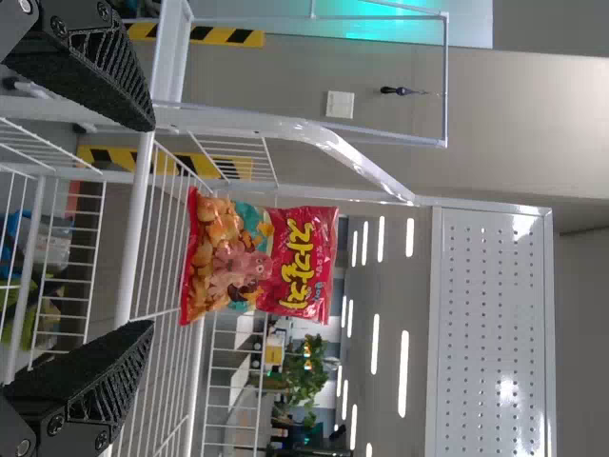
- the surface at (263, 92) to the surface at (600, 115) dist: 1.50 meters
- the surface at (600, 115) depth (from camera): 1.63 meters
- the surface at (577, 241) depth estimate: 2.07 meters
- larger camera distance the surface at (263, 92) or the surface at (559, 275): the surface at (559, 275)
- depth at the surface at (557, 112): 1.64 meters
- the surface at (384, 168) camera range: 1.63 meters
